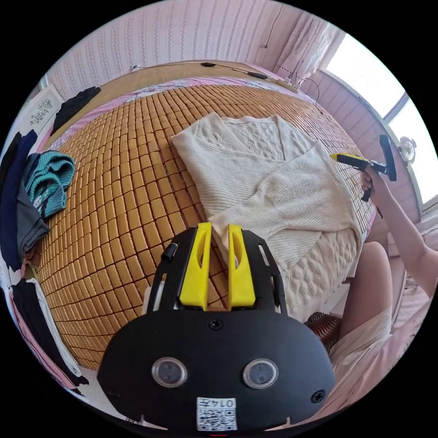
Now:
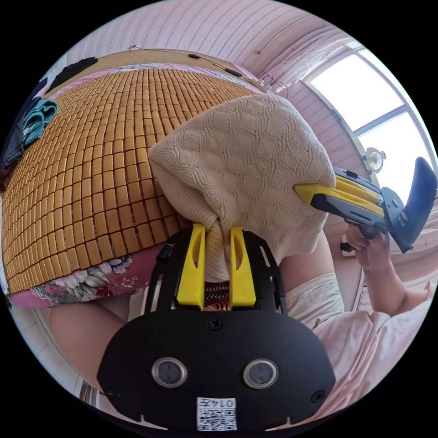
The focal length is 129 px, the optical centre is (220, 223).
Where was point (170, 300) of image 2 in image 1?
on the gripper
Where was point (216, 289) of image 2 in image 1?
hidden
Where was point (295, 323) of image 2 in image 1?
on the gripper
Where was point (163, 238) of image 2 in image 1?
hidden
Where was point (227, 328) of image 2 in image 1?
on the gripper
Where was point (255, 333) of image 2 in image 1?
on the gripper
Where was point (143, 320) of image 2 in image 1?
on the gripper
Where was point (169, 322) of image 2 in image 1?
on the gripper
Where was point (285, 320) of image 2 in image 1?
on the gripper
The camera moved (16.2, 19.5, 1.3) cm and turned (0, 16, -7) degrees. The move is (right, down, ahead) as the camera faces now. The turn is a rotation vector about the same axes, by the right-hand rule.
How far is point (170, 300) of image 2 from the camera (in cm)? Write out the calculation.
Match in image 1: it moves with the camera, so can't triangulate
Estimated depth ~ 5.9 cm
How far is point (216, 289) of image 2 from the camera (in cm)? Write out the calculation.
Match in image 1: hidden, so can't triangulate
Estimated depth ~ 47.2 cm
